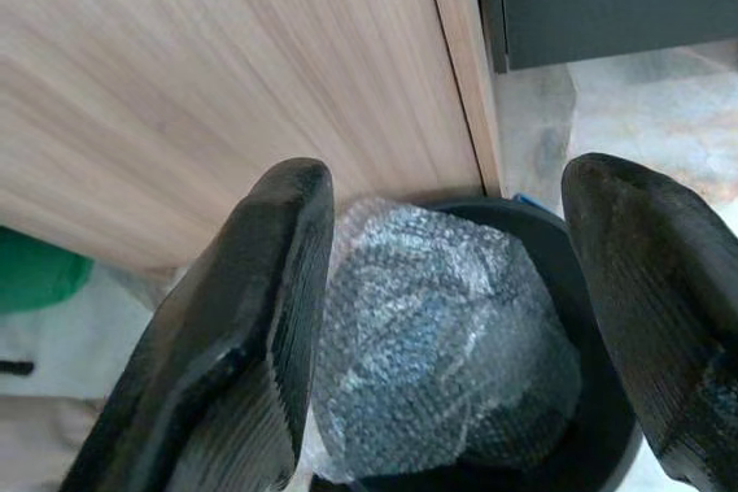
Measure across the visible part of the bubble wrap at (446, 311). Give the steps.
Real size ≈ 22.4 cm
Opposite edges: (446, 214), (446, 464)
Apparent size = 464 - 214 = 250 px
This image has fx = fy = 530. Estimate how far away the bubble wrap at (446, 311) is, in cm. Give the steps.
Distance from the camera = focal length · real size / apparent size = 530 · 22.4 / 250 = 47.5 cm
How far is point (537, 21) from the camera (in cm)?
53.2
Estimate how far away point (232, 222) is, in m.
0.071
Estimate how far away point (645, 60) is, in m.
0.817
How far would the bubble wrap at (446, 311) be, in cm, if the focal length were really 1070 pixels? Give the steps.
Distance from the camera = focal length · real size / apparent size = 1070 · 22.4 / 250 = 95.9 cm
